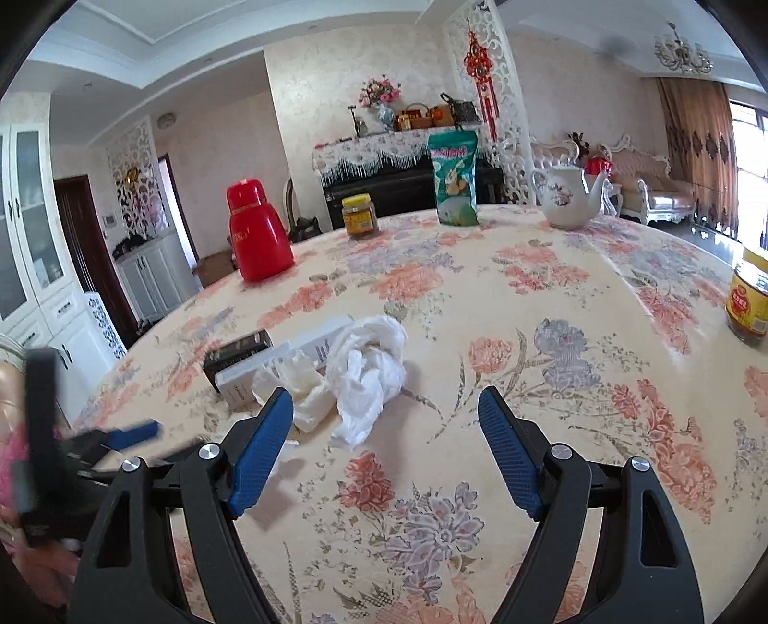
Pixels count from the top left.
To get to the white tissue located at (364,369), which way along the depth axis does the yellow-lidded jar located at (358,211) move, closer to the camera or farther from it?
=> closer
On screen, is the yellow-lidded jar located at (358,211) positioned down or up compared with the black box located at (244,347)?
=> up
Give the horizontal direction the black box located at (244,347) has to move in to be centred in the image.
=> right
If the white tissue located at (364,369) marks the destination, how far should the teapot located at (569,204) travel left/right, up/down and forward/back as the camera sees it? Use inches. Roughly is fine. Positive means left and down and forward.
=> (+16, +11, -12)
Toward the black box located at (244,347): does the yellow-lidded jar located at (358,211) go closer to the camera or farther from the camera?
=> closer
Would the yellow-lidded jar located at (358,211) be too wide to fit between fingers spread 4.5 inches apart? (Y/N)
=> N
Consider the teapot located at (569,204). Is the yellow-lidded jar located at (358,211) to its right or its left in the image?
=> left
